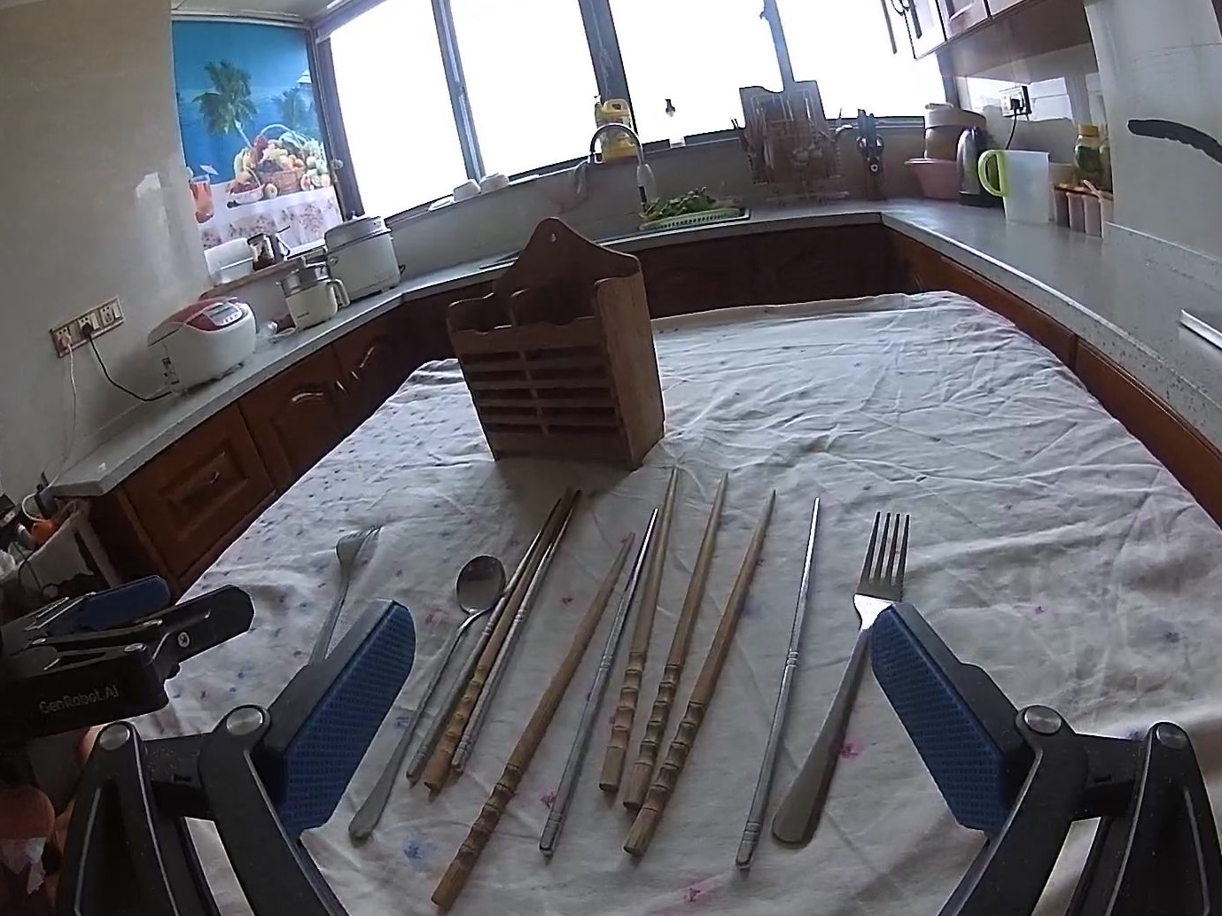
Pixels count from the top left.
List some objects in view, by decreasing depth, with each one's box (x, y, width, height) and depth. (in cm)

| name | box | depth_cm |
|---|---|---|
| white rice cooker | [324, 216, 76, 84] | 171.2 |
| yellow bottle | [594, 98, 43, 64] | 169.3 |
| pink bowl | [905, 158, 54, 42] | 131.8 |
| electric kettle | [956, 127, 45, 81] | 107.5 |
| white rice cooker | [148, 297, 109, 94] | 102.2 |
| wooden utensil holder | [447, 218, 217, 251] | 37.9 |
| silver spoon | [307, 524, 75, 141] | 35.1 |
| silver spoon | [348, 555, 158, 287] | 30.2 |
| silver fork | [772, 512, 137, 333] | 24.6 |
| wooden chopstick | [422, 490, 153, 307] | 19.1 |
| wooden chopstick | [599, 466, 81, 328] | 18.5 |
| wooden chopstick | [623, 472, 105, 340] | 17.9 |
| metal chopstick | [539, 507, 120, 351] | 16.6 |
| wooden chopstick | [624, 492, 151, 366] | 15.7 |
| metal chopstick | [736, 498, 84, 374] | 15.1 |
| wooden chopstick | [432, 535, 202, 377] | 14.5 |

